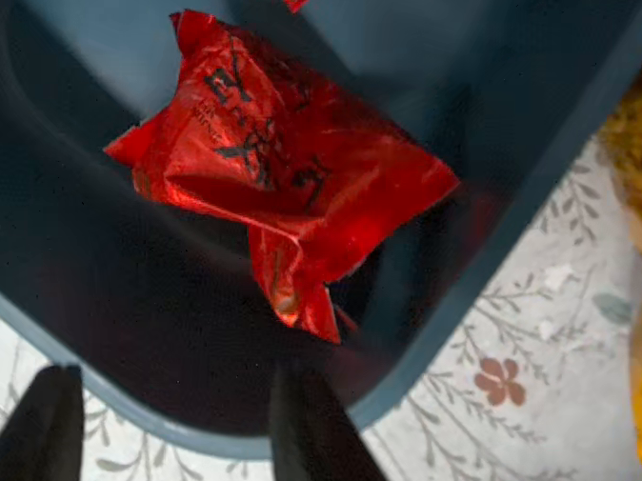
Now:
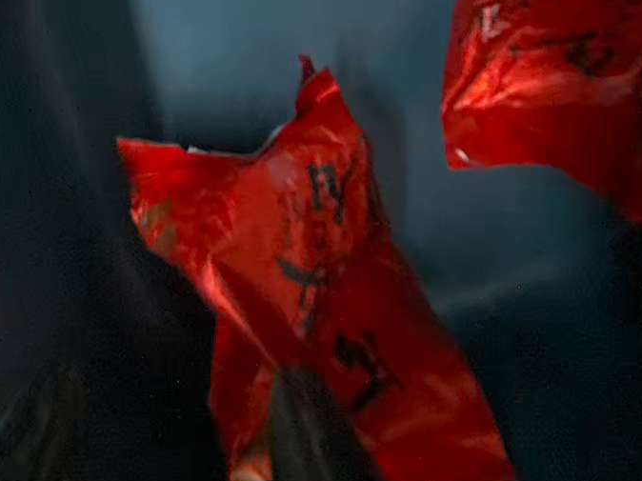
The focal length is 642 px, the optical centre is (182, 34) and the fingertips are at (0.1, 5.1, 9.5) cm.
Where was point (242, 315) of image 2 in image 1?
[207, 201]
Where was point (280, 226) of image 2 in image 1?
[202, 128]
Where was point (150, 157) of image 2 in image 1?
[126, 145]
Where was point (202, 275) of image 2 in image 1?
[170, 194]
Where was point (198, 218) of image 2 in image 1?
[157, 160]
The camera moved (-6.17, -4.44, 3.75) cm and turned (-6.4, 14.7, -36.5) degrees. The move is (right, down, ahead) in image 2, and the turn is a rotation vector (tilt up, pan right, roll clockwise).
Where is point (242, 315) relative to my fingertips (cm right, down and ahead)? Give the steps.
Same point in image 1: (207, 201)
Lens distortion: small
Corrected for the turn = (207, 201) rotated by (6.4, -14.7, 36.5) degrees = (-33, 66)
Disparity in x = -33 - 242 = -275 px
Pixels from centre = -33 - 182 = -215 px
Depth = (focal length * move right - pixels from centre * move ahead) / disparity = (642 * (-6.17) - (-215) * 3.75) / (-275) = (-3961.14 - (-806.25)) / (-275) = -3154.89 / (-275) = 11.5 cm
Right of the camera: about 1.1 cm
Down from the camera: about 4.7 cm
Offset = (right, down, depth) - fingertips = (1.1, 4.7, 11.5) - (0.1, 5.1, 9.5) = (1.0, -0.4, 2.0) cm
If I closed now, would that point be between the fingertips? no
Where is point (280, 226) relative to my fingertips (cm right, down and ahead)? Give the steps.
Same point in image 1: (202, 128)
Lens distortion: small
Corrected for the turn = (202, 128) rotated by (6.4, -14.7, 36.5) degrees = (7, 3)
Disparity in x = 7 - 280 = -273 px
Pixels from centre = 7 - 182 = -175 px
Depth = (focal length * move right - pixels from centre * move ahead) / disparity = (642 * (-6.17) - (-175) * 3.75) / (-273) = (-3961.14 - (-656.25)) / (-273) = -3304.89 / (-273) = 12.1 cm
Right of the camera: about 1.9 cm
Down from the camera: about 3.4 cm
Offset = (right, down, depth) - fingertips = (1.9, 3.4, 12.1) - (0.1, 5.1, 9.5) = (1.8, -1.7, 2.6) cm
If I closed now, would that point be between the fingertips? no
